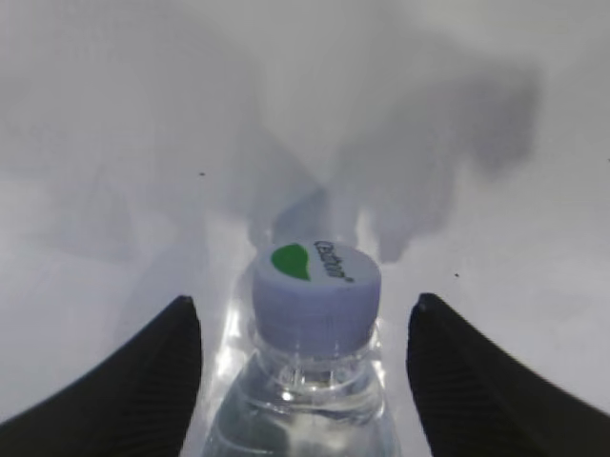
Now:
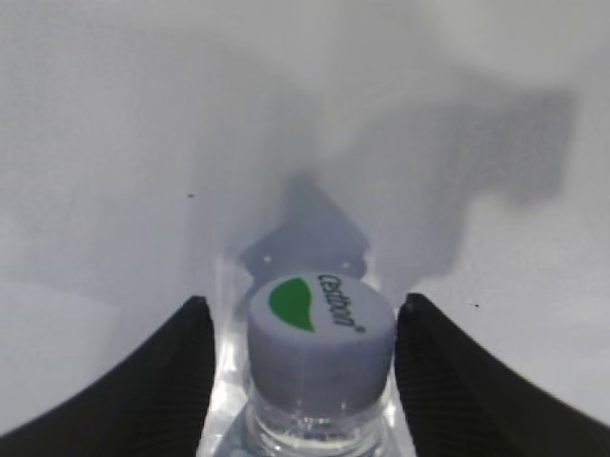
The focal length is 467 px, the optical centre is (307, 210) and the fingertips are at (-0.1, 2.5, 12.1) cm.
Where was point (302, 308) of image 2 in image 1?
[300, 264]
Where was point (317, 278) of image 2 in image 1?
[313, 244]
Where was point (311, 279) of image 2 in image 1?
[307, 244]
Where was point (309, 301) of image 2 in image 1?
[306, 259]
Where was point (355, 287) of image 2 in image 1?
[346, 250]
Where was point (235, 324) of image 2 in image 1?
[240, 293]
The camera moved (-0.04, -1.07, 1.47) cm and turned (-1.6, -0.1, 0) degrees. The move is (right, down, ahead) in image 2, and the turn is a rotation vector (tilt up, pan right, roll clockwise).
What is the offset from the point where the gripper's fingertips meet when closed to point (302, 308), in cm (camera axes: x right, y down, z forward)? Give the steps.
In image 1: (300, 264)
Lens distortion: small
Without the rotation = (300, 264) rotated by (1.6, 0.1, 0) degrees = (301, 251)
Shift in y = 251 − 308 = -57 px
Pixels from centre = 251 − 210 = 41 px
Depth = (focal length × move down − pixels from centre × move ahead) ÷ shift = (467 × (-1.07) − 41 × 1.47) ÷ (-57) = (-499.69 − 60.27) ÷ (-57) = -559.96 ÷ (-57) = 9.8 cm
Right of the camera = (x − centre x) × depth ÷ focal length = (302 − 307) × 9.8 ÷ 467 = -0.1 cm
Down from the camera = (y − centre y) × depth ÷ focal length = (308 − 210) × 9.8 ÷ 467 = 2.1 cm
Offset = (right, down, depth) − fingertips = (-0.1, 2.1, 9.8) − (-0.1, 2.5, 12.1) = (0.0, -0.4, -2.3) cm
Between the fingers? maybe
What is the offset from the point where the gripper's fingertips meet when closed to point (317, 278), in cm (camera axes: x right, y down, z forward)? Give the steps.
In image 1: (313, 244)
Lens distortion: small
Without the rotation = (313, 244) rotated by (1.6, 0.1, 0) degrees = (314, 231)
Shift in y = 231 − 278 = -47 px
Pixels from centre = 231 − 210 = 21 px
Depth = (focal length × move down − pixels from centre × move ahead) ÷ shift = (467 × (-1.07) − 21 × 1.47) ÷ (-47) = (-499.69 − 30.87) ÷ (-47) = -530.56 ÷ (-47) = 11.3 cm
Right of the camera = (x − centre x) × depth ÷ focal length = (317 − 307) × 11.3 ÷ 467 = 0.2 cm
Down from the camera = (y − centre y) × depth ÷ focal length = (278 − 210) × 11.3 ÷ 467 = 1.6 cm
Offset = (right, down, depth) − fingertips = (0.2, 1.6, 11.3) − (-0.1, 2.5, 12.1) = (0.3, -0.9, -0.8) cm
Between the fingers? maybe
